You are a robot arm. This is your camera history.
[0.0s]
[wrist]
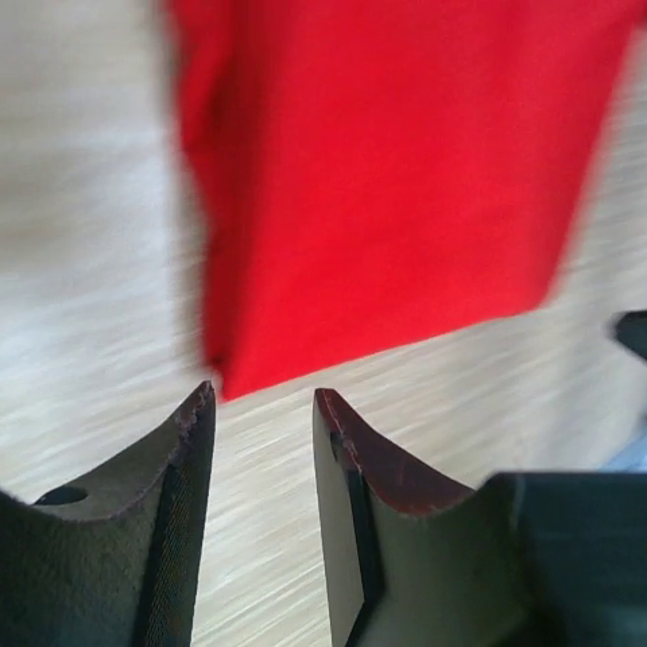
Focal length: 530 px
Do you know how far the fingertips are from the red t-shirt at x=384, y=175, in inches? 4.9 inches
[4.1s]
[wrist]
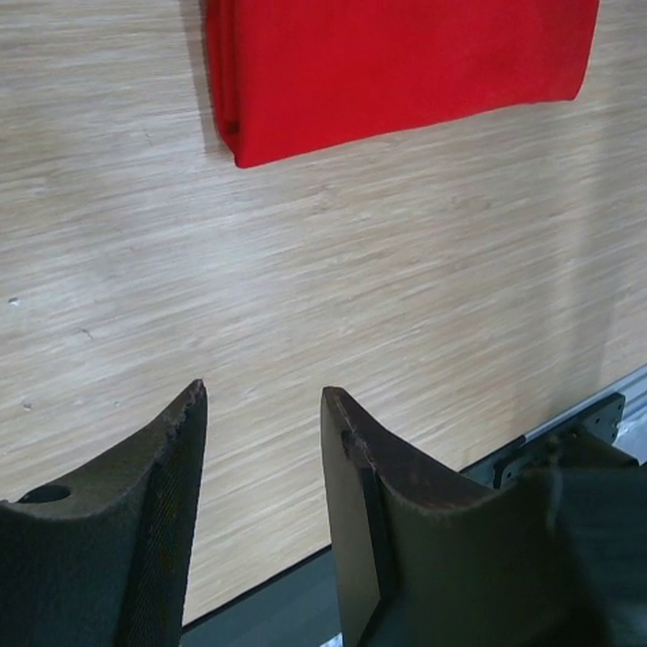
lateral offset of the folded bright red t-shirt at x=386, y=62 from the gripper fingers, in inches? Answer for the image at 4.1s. Right 2.4 inches
